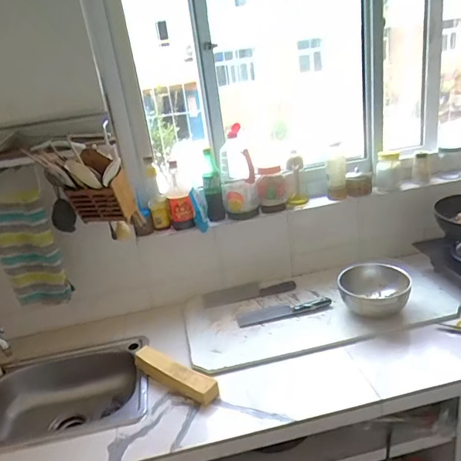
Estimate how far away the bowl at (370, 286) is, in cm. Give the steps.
Edge pixels: (338, 288), (411, 288)
Physical size ≈ 21.4 cm
Size in the image = 411 - 338 = 73 px
Focal length ≈ 440 px
Distance from the camera = focal length · physical size / size in the image = 440 · 21.4 / 73 = 129.0 cm
